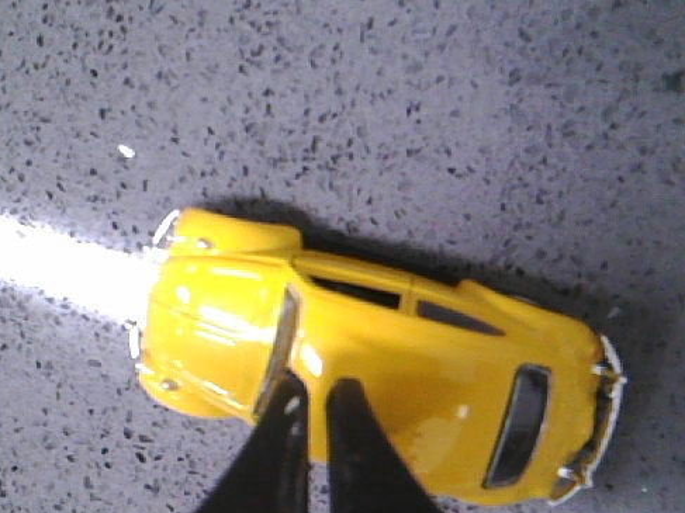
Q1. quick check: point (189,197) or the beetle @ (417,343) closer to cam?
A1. The beetle @ (417,343).

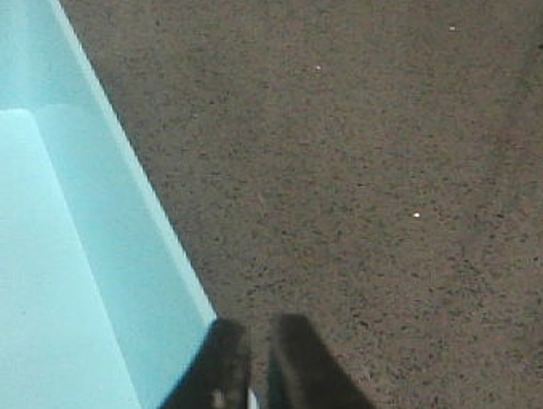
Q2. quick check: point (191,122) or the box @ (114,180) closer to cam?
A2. The box @ (114,180).

